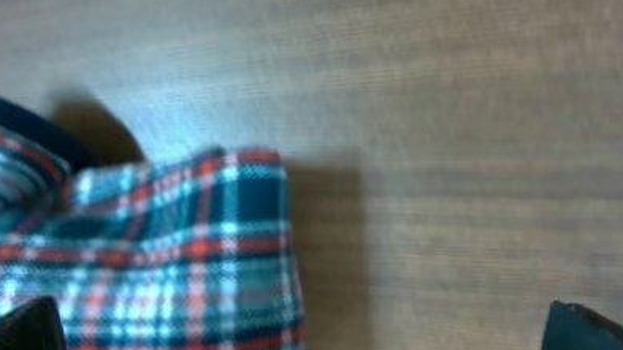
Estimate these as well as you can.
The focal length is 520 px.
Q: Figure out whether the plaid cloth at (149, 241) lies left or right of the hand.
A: left
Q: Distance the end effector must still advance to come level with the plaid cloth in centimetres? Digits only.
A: 10.4
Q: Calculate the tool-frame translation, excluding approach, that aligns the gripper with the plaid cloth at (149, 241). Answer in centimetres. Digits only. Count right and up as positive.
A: (-6.9, -5.8)
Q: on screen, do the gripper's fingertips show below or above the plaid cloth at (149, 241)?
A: below
